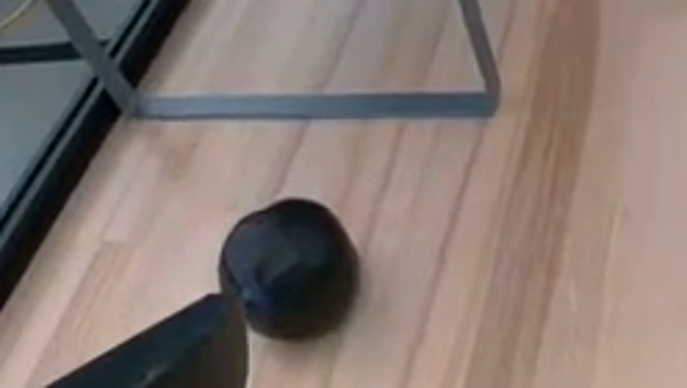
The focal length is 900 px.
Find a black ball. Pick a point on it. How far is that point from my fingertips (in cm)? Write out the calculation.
Where the fingertips would meet: pixel (497, 342), depth: about 11.0 cm
Black ball: pixel (289, 267), depth: about 34.8 cm
Forward = object depth - fingertip depth = 34.8 - 11.0 = 23.8 cm
Right of the fingertips: about -5.9 cm
Down from the fingertips: about 1.3 cm
Straight-line distance = sqrt(forward^2 + right^2 + down^2) = sqrt(23.8^2 + (-5.9)^2 + 1.3^2) = 24.6 cm
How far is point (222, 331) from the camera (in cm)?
9.6
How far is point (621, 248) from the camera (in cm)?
35.8
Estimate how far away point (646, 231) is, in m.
0.360
